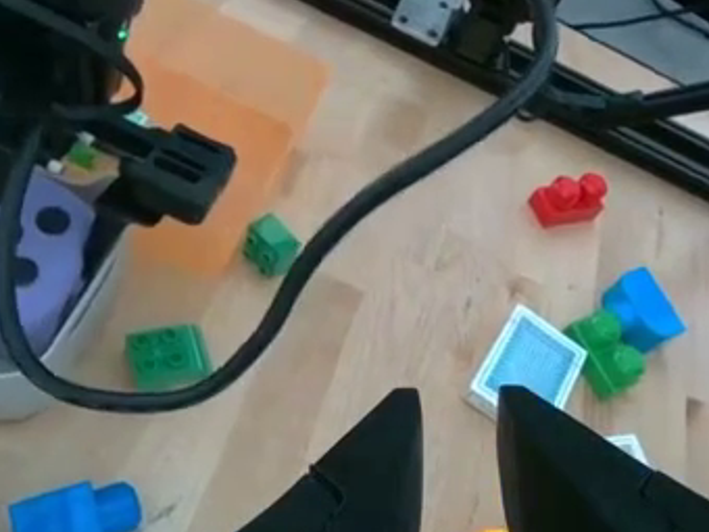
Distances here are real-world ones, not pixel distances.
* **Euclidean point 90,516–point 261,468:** 10.2 cm
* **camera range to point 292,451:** 41.7 cm
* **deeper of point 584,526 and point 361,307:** point 361,307
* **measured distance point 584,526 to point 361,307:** 42.5 cm
